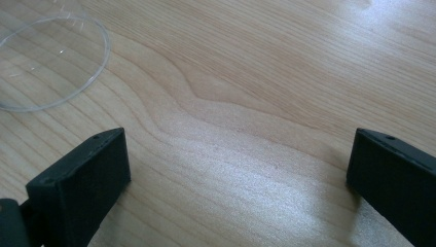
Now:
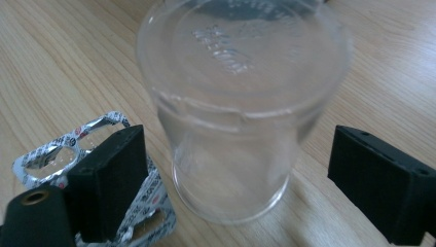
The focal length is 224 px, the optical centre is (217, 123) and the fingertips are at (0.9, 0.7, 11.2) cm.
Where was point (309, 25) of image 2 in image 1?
out of view
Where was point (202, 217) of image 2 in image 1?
[7, 110]
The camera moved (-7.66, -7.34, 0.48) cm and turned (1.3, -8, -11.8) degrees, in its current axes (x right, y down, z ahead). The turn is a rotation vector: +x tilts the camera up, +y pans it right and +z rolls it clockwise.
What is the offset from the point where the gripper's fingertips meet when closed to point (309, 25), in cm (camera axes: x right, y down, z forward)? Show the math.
Match in image 1: out of view, so can't triangulate
Depth ~ 17.6 cm
Right of the camera = (x - centre x) * depth / focal length = (309 - 217) * 17.6 / 224 = 7.2 cm
Down from the camera = (y - centre y) * depth / focal length = (25 - 123) * 17.6 / 224 = -7.7 cm
Offset = (right, down, depth) - fingertips = (7.2, -7.7, 17.6) - (0.9, 0.7, 11.2) = (6.3, -8.4, 6.4) cm
Between the fingers? no
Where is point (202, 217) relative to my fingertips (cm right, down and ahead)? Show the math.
Match in image 1: (7, 110)
Lens distortion: small
With the camera's turn undone = (7, 110) rotated by (-1.3, 8, 11.8) degrees = (65, 81)
Shift in x = 65 - 202 = -137 px
Pixels from centre = 65 - 217 = -152 px
Depth = (focal length * move right - pixels from centre * move ahead) / shift = (224 * (-7.66) - (-152) * 0.48) / (-137) = (-1715.84 - (-72.96)) / (-137) = -1642.88 / (-137) = 12.0 cm
Right of the camera = (x - centre x) * depth / focal length = (202 - 217) * 12.0 / 224 = -0.8 cm
Down from the camera = (y - centre y) * depth / focal length = (217 - 123) * 12.0 / 224 = 5.0 cm
Offset = (right, down, depth) - fingertips = (-0.8, 5.0, 12.0) - (0.9, 0.7, 11.2) = (-1.7, 4.3, 0.8) cm
Between the fingers? no
